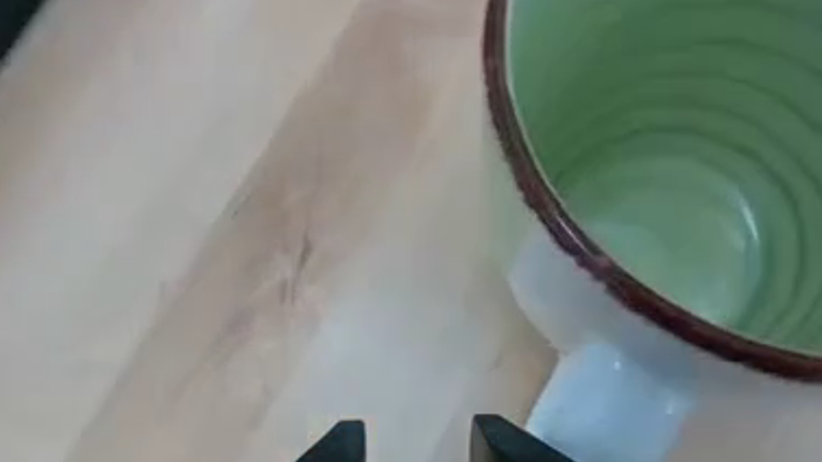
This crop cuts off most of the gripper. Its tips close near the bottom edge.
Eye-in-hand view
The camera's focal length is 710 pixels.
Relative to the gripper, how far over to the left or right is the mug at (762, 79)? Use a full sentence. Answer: With respect to the gripper tips, the lateral displacement of the mug at (762, 79) is 7 centimeters to the right.
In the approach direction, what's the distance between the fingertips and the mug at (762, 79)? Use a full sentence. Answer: Moving straight along its axis, the tool tip reaches the level of the mug at (762, 79) after 5 centimeters.
